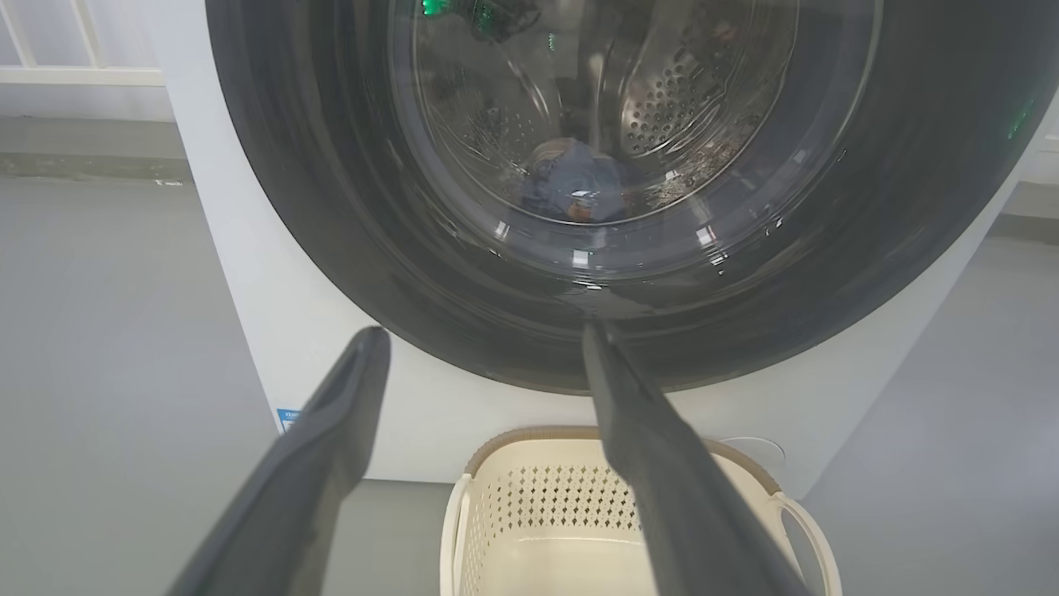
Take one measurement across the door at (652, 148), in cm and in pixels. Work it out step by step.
Actual size ≈ 45.6 cm
Edges: (243, 148), (1023, 148)
Size in the image = 1023 - 243 = 780 px
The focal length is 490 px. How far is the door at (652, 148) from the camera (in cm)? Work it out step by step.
Distance = focal length × actual size / size in the image = 490 × 45.6 / 780 = 28.6 cm
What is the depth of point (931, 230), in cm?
29.7
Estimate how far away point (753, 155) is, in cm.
33.6
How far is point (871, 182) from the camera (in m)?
0.296
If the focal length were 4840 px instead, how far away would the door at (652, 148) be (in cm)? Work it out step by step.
Distance = focal length × actual size / size in the image = 4840 × 45.6 / 780 = 283.0 cm
